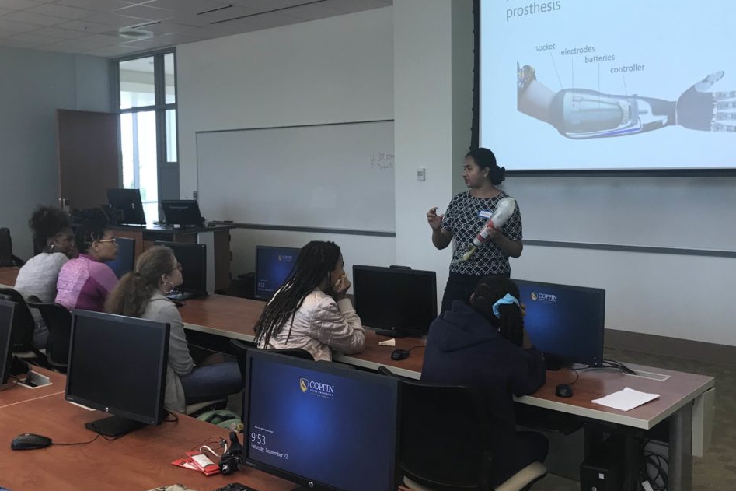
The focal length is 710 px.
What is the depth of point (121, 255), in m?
5.453
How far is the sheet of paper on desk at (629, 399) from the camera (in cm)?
260.5
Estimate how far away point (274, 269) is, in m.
4.559
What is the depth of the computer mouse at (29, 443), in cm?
229.7
